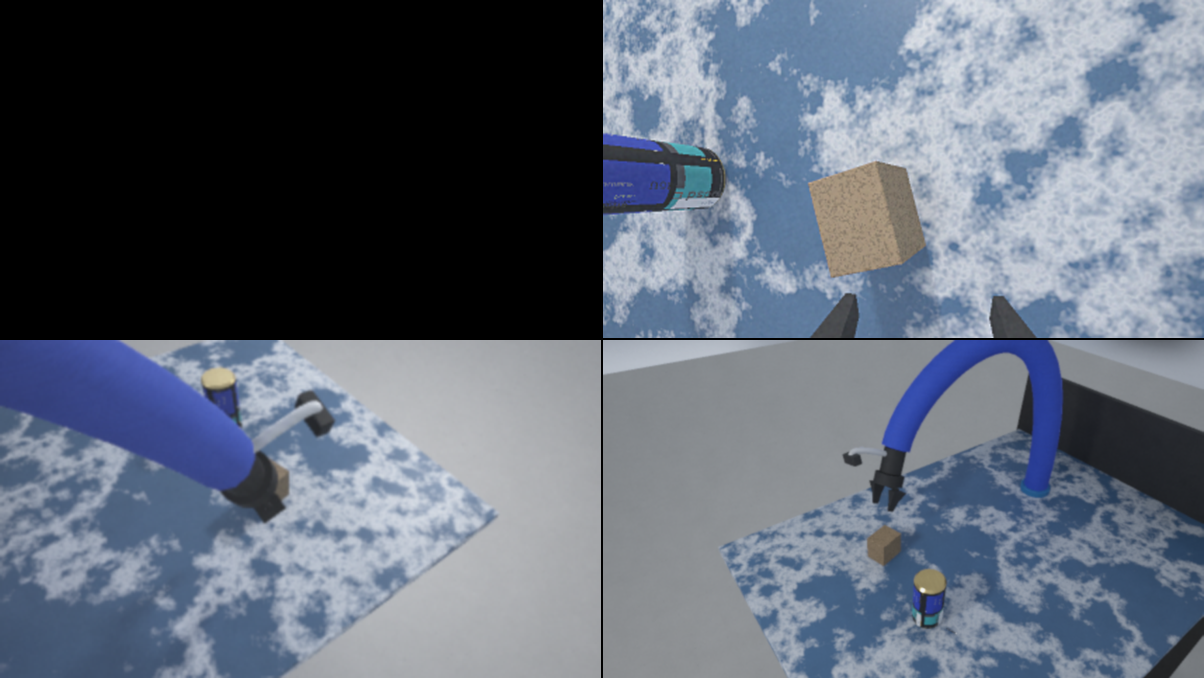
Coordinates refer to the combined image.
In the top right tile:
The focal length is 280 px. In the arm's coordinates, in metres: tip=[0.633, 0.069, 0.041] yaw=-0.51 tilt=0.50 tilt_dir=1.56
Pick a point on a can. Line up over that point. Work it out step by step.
Can: pixel (629, 174)
Going straight down, the gripper lands at: (953, 258)
Error right in the image ≈ -0.239 m
Error up in the image ≈ 0.067 m
Image right, in the arm's axes = (cos(yaw), sin(yaw)) = (cos(-0.51), sin(-0.51)) = (0.873, -0.488)
Image up, in the arm's axes = (-sin(yaw), cos(yaw)) = (0.488, 0.873)
Move = error right · image right + error up · image up = -0.239 · (0.873, -0.488) + 0.067 · (0.488, 0.873) = (-0.176, 0.175) m
Goal = tip + move = (0.633, 0.069) + (-0.176, 0.175) = (0.457, 0.244) m
Length of the move = √((-0.176)² + 0.175²) = 0.248 m
Lined up to begin with (within 0.02 m)? 0.248 ≥ 0.02, so no
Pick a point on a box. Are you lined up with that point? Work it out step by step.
Box: pixel (867, 217)
Going straight down, the gripper lands at: (953, 258)
Error right in the image ≈ -0.047 m
Error up in the image ≈ 0.037 m
Image right, in the arm's axes = (cos(yaw), sin(yaw)) = (cos(-0.51), sin(-0.51)) = (0.873, -0.488)
Image up, in the arm's axes = (-sin(yaw), cos(yaw)) = (0.488, 0.873)
Move = error right · image right + error up · image up = -0.047 · (0.873, -0.488) + 0.037 · (0.488, 0.873) = (-0.023, 0.055) m
Goal = tip + move = (0.633, 0.069) + (-0.023, 0.055) = (0.610, 0.124) m
Length of the move = √((-0.023)² + 0.055²) = 0.060 m
Lined up (within 0.02 m)? 0.060 ≥ 0.02, so no
